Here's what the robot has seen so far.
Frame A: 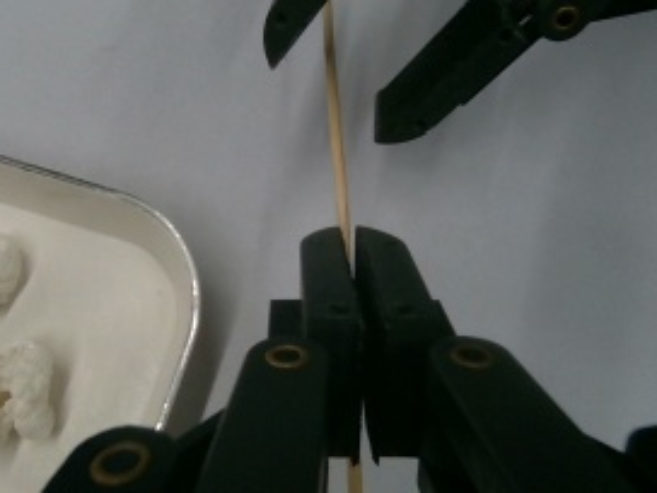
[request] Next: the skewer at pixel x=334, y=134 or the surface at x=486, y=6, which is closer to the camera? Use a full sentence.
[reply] Between the surface at x=486, y=6 and the skewer at pixel x=334, y=134, the nearer to the camera turns out to be the surface at x=486, y=6.
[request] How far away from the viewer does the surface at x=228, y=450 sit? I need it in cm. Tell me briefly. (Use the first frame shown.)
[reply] The surface at x=228, y=450 sits 5.4 centimeters from the camera.
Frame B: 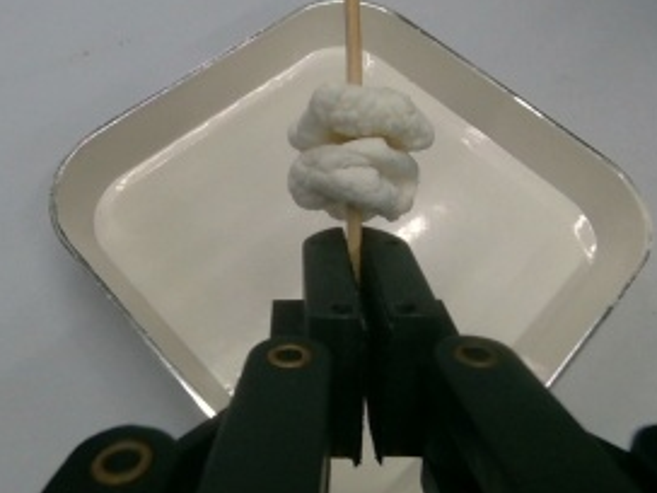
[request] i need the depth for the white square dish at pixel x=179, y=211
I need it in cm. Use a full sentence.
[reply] Looking through the camera, the white square dish at pixel x=179, y=211 is about 17.4 centimeters away.
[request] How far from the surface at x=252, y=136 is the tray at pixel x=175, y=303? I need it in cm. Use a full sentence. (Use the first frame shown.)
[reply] The tray at pixel x=175, y=303 and the surface at x=252, y=136 sit about 5.4 centimeters from each other.
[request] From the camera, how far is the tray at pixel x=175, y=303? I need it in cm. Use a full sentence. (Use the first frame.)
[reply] The z-distance from the camera to the tray at pixel x=175, y=303 is 13.6 centimeters.
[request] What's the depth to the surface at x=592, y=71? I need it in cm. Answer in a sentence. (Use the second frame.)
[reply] The distance between the camera and the surface at x=592, y=71 comes out to 23.3 centimeters.
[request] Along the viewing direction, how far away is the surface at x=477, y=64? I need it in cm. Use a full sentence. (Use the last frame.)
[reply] The distance from the camera to the surface at x=477, y=64 is 22.8 centimeters.
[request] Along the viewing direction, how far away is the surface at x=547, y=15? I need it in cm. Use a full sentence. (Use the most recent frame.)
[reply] By my estimate, the surface at x=547, y=15 is 24.9 centimeters from the camera.
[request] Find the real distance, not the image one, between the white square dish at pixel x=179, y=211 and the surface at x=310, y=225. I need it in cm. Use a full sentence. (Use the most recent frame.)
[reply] Between the white square dish at pixel x=179, y=211 and the surface at x=310, y=225, the distance is 4.4 centimeters.
